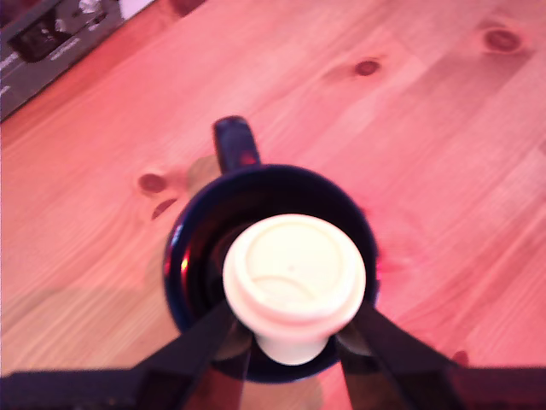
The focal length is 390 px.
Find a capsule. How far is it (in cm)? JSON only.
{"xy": [295, 275], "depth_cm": 9.4}
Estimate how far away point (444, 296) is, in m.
0.246
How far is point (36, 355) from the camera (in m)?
0.216
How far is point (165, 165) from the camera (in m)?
0.245
